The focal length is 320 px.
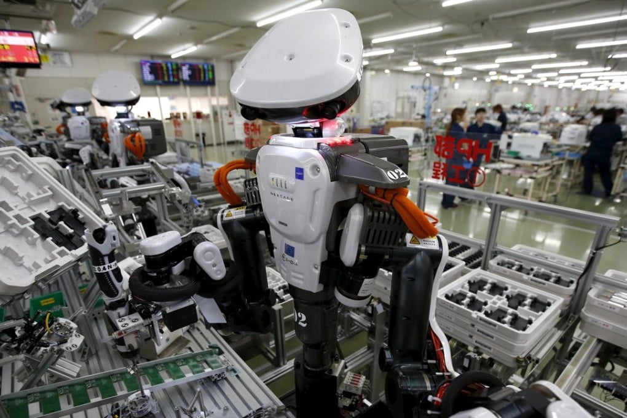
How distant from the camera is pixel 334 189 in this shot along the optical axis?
1.14 m

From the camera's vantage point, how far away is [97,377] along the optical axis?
4.81 feet

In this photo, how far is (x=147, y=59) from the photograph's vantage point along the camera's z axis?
43.0 ft

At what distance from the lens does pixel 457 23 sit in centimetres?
821

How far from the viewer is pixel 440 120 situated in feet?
43.3

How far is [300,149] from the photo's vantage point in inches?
45.5

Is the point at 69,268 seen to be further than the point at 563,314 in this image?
No

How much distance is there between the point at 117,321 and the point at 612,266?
493 centimetres

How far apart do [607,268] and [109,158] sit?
6802 millimetres

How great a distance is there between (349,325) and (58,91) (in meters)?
13.9

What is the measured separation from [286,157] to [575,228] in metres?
6.43

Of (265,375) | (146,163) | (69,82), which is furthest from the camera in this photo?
(69,82)

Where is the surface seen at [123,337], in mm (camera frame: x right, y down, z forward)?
(-836, 566, 1404)

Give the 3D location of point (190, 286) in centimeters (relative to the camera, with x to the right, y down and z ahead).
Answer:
(-49, 31, 126)

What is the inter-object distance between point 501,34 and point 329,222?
1046 centimetres

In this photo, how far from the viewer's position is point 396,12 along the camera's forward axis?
7.32 meters

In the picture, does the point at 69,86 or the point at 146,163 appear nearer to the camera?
the point at 146,163

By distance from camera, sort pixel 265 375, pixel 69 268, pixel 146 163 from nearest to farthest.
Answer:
pixel 69 268, pixel 265 375, pixel 146 163

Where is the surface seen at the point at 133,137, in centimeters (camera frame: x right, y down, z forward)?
(-203, -81, 361)

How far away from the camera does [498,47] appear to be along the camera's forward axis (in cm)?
995

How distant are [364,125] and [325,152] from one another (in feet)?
45.5

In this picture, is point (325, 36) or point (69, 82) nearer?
point (325, 36)

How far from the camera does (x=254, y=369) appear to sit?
2.65 m
